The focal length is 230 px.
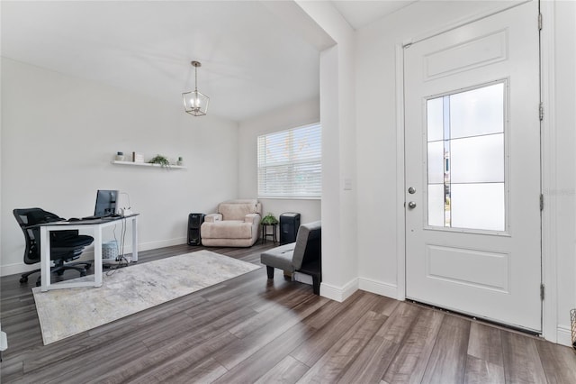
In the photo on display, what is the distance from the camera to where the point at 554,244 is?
1.61 metres

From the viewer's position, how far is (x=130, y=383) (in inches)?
51.6

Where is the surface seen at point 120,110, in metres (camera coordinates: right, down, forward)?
(-3.01, -1.46, 4.15)

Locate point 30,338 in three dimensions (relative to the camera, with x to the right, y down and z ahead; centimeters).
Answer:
(-194, 110, 174)

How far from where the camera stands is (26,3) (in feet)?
7.20

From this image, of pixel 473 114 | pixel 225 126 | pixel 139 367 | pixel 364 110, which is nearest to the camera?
pixel 139 367

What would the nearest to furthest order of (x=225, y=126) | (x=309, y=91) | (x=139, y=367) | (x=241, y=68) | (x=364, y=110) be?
(x=139, y=367), (x=364, y=110), (x=241, y=68), (x=309, y=91), (x=225, y=126)

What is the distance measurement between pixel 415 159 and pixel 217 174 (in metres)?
4.57

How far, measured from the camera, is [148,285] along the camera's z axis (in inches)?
108

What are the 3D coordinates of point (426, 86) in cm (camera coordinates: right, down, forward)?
(127, -98, 213)

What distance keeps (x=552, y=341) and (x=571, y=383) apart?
436 mm

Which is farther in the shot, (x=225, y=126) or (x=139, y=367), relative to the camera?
(x=225, y=126)

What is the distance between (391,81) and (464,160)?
1.00m

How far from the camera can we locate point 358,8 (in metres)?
2.25

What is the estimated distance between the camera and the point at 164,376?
1.37 meters

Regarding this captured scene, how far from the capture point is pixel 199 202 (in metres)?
5.33

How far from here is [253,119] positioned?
5816mm

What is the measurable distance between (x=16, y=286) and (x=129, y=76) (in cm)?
316

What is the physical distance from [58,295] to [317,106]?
474 cm

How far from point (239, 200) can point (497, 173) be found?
4779 mm

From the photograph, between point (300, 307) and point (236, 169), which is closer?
point (300, 307)

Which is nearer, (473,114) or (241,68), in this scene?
(473,114)

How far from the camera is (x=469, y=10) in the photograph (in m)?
1.92
